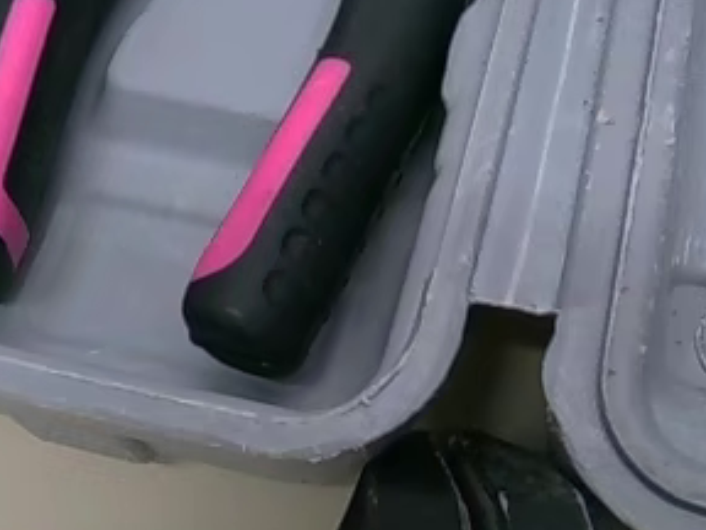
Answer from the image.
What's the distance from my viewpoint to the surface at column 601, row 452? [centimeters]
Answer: 7.5 centimeters
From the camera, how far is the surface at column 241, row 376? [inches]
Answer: 3.9 inches
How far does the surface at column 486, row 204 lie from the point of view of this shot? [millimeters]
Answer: 85 millimeters
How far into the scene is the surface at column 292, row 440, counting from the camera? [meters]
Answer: 0.080 meters
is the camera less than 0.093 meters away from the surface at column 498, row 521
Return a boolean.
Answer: True
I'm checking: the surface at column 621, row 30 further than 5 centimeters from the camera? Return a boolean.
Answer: True
